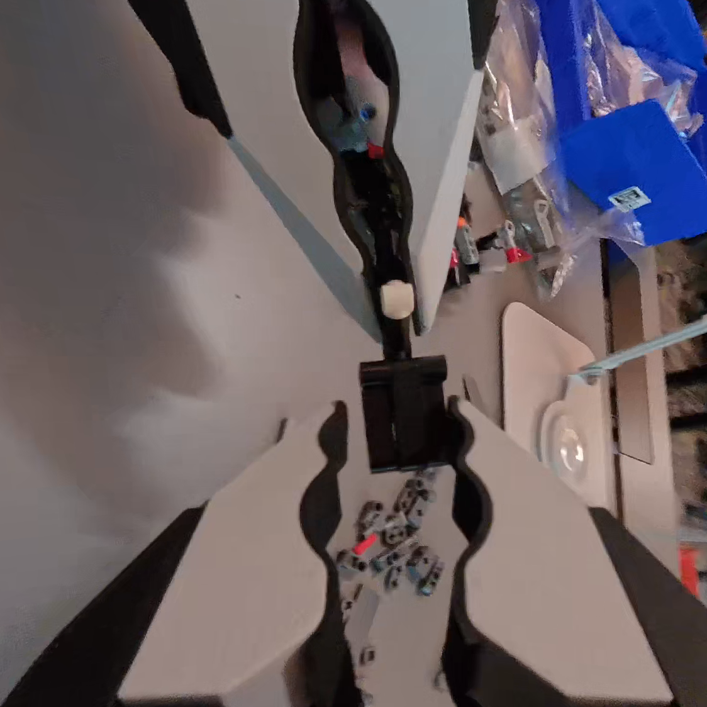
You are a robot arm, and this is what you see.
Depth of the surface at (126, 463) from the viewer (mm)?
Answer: 194 millimeters.
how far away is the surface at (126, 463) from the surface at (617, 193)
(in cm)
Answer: 55.8 centimeters.
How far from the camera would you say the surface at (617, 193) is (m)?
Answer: 0.560 meters.
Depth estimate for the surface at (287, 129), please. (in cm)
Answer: 13.8 centimeters.
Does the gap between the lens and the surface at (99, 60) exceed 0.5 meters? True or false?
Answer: False.
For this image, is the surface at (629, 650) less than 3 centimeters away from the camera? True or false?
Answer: False.
